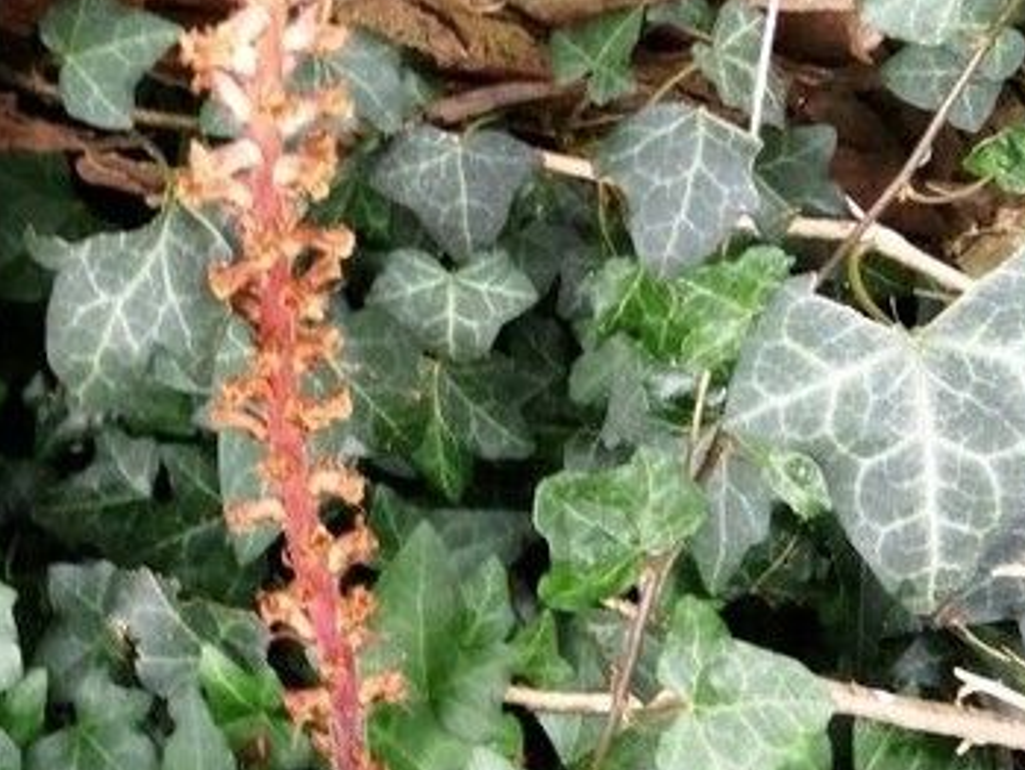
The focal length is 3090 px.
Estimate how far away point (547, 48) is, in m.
0.846
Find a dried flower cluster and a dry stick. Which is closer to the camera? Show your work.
Dried flower cluster: at (280, 142), depth ≈ 65.9 cm
Dry stick: at (806, 227), depth ≈ 83.8 cm
Comparison: 65.9 < 83.8
Answer: dried flower cluster
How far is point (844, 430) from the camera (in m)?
0.758
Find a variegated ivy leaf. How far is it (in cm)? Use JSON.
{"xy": [935, 412], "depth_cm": 75.4}
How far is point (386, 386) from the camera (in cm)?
84.6
